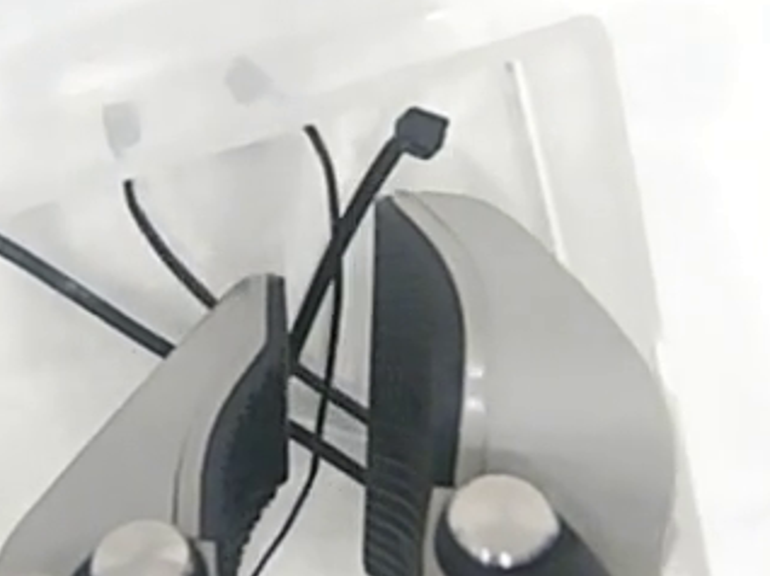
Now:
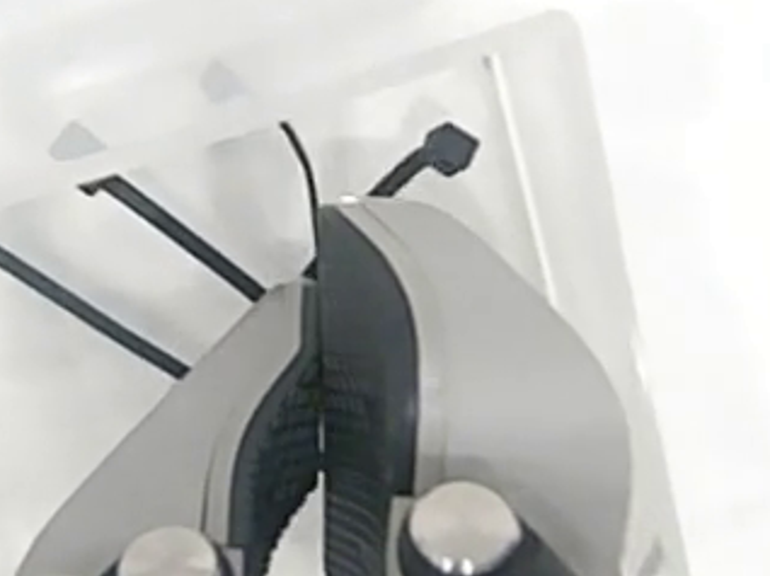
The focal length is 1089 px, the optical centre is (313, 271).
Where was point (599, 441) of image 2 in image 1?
[636, 437]
